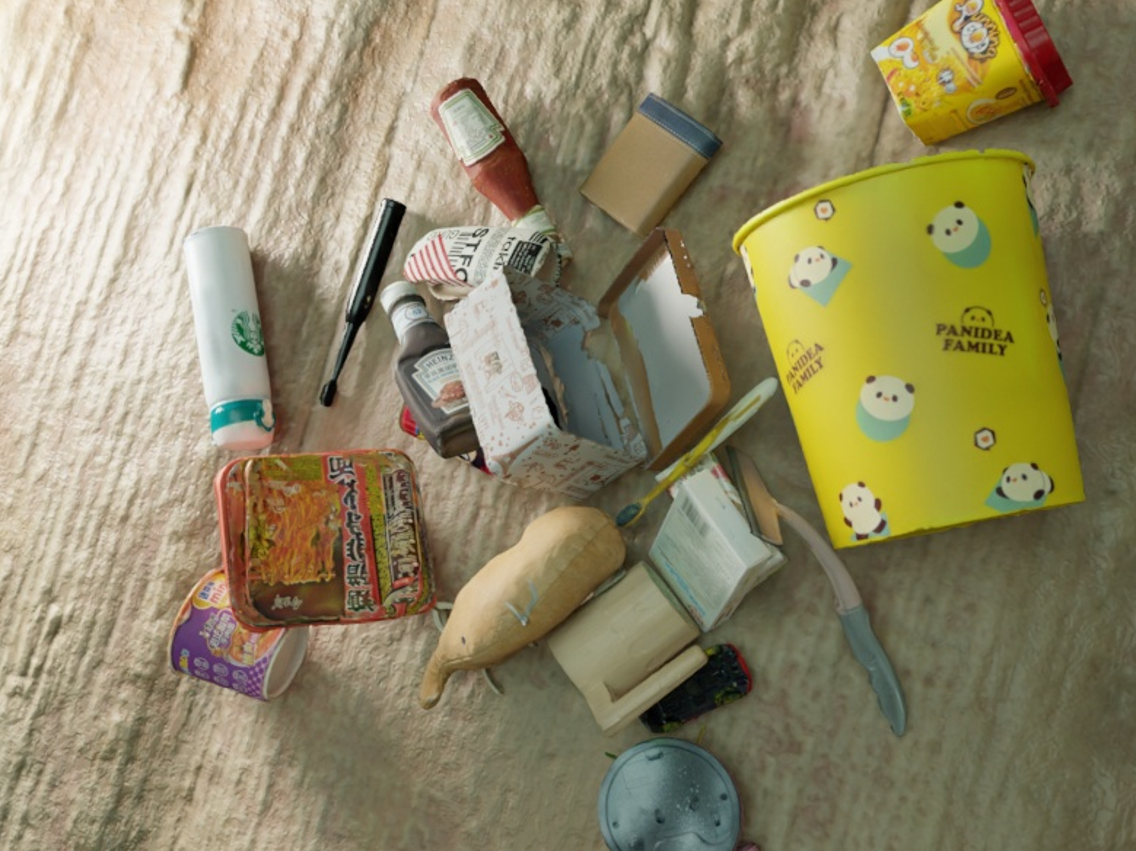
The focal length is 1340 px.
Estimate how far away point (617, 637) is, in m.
1.068
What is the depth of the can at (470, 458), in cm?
122.5
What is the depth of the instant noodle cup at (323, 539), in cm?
121.5
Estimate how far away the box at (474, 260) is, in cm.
124.0
